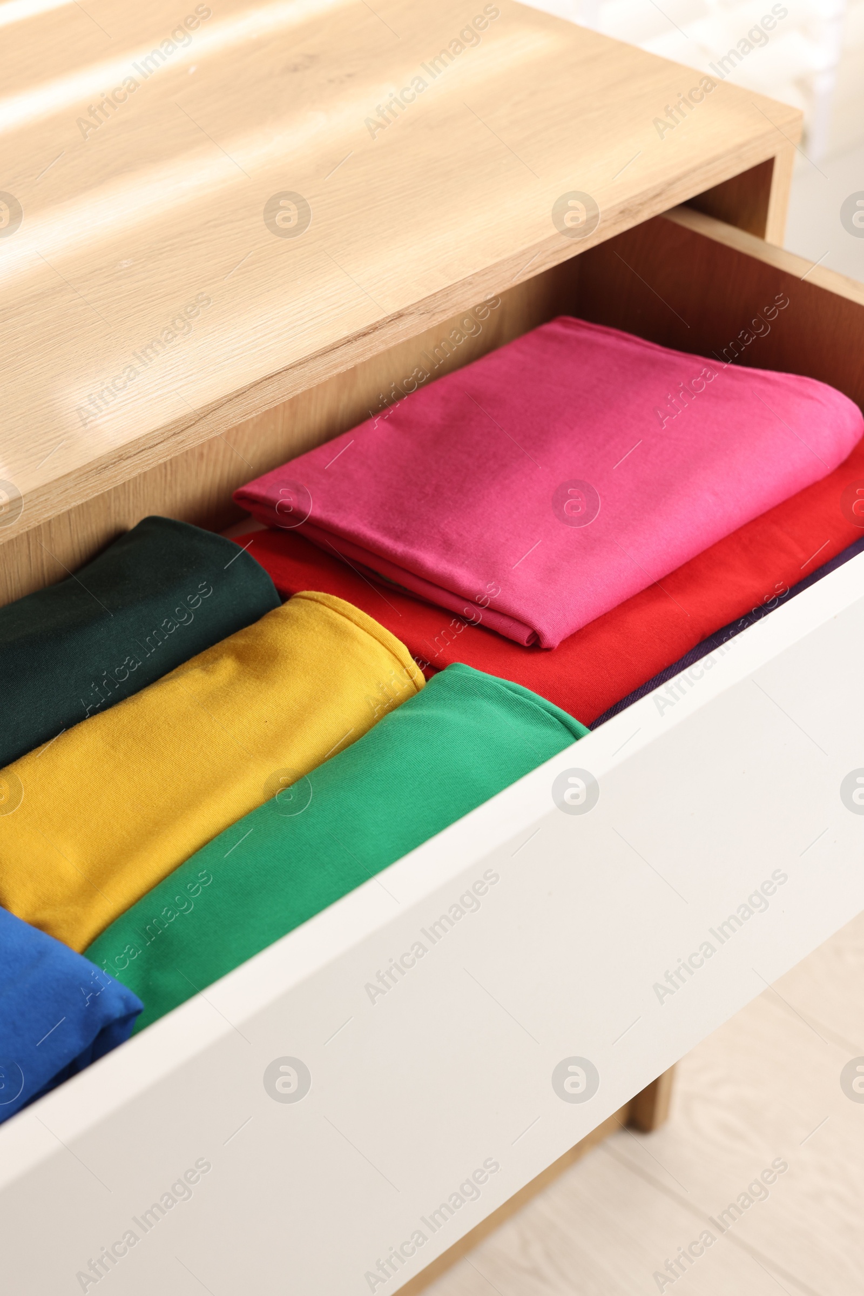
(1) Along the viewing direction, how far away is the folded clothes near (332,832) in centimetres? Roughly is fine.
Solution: 91 centimeters.
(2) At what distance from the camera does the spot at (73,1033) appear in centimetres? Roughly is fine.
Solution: 84 centimeters.
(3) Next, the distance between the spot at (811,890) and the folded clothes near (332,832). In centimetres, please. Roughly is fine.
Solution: 29 centimeters.
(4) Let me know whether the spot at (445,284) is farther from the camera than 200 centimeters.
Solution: No.
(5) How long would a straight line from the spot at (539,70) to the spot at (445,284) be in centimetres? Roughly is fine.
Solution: 26 centimeters.
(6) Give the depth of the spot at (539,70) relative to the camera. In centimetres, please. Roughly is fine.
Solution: 114 centimeters.
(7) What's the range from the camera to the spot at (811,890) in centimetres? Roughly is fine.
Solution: 104 centimeters.
